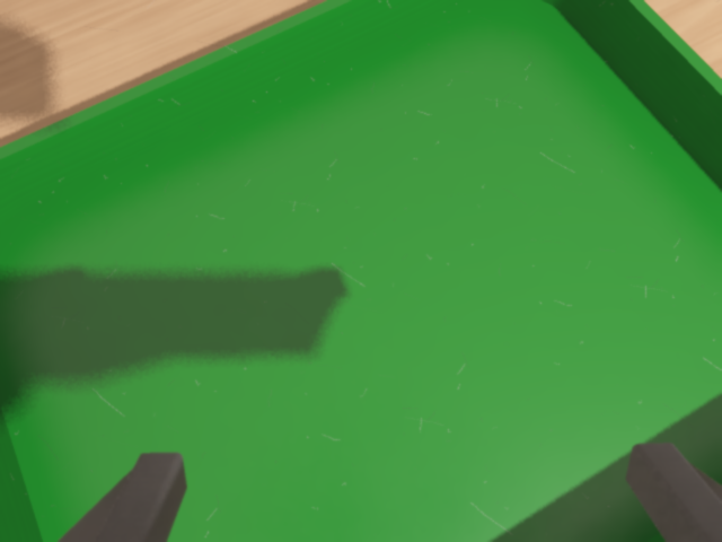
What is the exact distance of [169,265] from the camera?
0.232 metres

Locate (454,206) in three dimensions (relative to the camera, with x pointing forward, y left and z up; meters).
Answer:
(0.238, -0.040, 0.028)

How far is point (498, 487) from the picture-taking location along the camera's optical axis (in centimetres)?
19.8

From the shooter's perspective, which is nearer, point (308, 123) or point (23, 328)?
point (23, 328)

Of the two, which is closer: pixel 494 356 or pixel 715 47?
pixel 494 356

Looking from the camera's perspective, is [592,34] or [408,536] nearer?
[408,536]

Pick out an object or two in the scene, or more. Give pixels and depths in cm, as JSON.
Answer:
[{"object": "tray", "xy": [373, 279], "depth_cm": 22.7}]

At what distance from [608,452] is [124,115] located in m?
0.230

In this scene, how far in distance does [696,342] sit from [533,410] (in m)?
0.070

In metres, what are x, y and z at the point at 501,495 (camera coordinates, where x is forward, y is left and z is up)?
(0.197, -0.050, -0.080)

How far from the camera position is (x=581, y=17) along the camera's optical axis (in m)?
0.263

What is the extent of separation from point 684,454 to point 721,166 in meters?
0.120

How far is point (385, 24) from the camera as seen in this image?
26.2 centimetres

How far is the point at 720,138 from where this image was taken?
0.226m

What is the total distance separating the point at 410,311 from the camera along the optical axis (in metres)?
0.222

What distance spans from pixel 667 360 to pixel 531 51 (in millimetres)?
154

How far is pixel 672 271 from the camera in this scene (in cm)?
22.4

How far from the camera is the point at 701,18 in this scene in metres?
0.272
